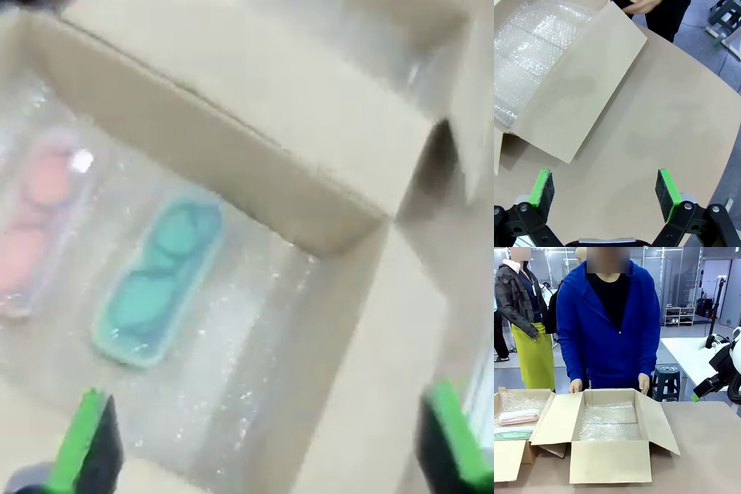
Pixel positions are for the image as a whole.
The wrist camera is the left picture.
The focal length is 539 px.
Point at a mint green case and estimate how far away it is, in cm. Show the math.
Position in the image: (158, 275)
Endpoints: (116, 360), (200, 203)
Size in the image = √((200 - 116)² + (360 - 203)²) = 178 px
True size ≈ 15.5 cm
Depth = focal length · true size / size in the image = 539 · 15.5 / 178 = 46.9 cm
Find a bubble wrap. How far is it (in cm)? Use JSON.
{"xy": [218, 335], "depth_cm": 45.5}
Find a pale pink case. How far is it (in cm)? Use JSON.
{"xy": [25, 227], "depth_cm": 43.0}
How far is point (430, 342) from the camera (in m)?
0.43
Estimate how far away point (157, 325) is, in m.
0.42
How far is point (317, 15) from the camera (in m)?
0.64
